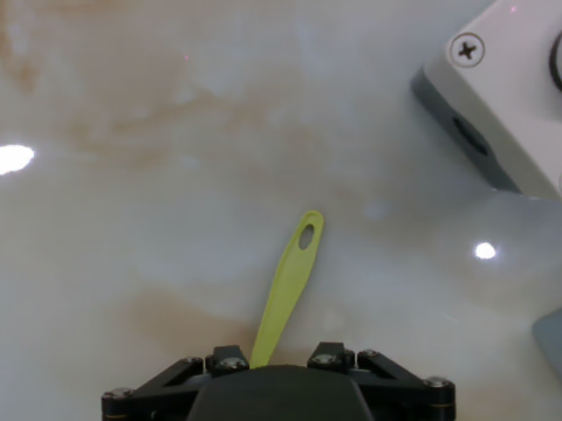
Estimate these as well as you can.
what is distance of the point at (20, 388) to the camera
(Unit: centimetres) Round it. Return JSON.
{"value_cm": 30}
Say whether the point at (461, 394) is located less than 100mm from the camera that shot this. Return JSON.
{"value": false}
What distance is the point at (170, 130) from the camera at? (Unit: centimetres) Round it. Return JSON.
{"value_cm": 28}
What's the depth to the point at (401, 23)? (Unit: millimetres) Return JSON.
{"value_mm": 264}
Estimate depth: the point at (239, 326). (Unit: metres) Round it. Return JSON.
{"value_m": 0.28}
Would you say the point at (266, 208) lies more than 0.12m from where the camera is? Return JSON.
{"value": true}
